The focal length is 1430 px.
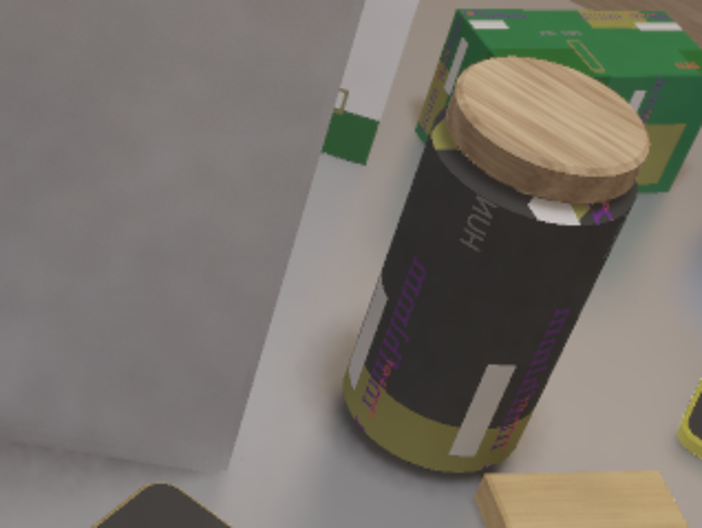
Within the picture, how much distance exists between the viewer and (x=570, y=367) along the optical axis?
24.83 inches

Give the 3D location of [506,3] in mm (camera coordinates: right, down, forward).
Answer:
(95, -159, 890)

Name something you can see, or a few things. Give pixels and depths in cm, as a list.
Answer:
- jar (493,261): 49.0 cm

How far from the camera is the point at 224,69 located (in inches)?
16.56

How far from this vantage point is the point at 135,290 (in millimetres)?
472

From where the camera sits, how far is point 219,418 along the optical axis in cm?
51.0

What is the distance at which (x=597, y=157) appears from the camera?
478 millimetres

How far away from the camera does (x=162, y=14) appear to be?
1.341 ft

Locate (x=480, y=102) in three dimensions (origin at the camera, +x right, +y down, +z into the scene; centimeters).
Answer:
(4.3, -5.4, 48.6)

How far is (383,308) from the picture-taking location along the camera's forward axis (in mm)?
535

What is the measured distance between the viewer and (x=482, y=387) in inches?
20.63
